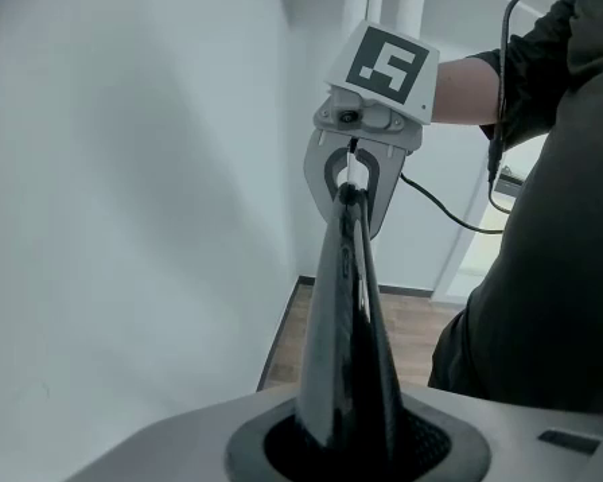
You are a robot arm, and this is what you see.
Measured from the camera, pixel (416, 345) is 1009 mm away.
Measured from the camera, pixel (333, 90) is 156 mm away.
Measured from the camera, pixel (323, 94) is 925 mm away.
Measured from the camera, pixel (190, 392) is 460 mm away.
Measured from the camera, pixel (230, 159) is 647 mm away.
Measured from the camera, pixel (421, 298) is 1344 mm away.
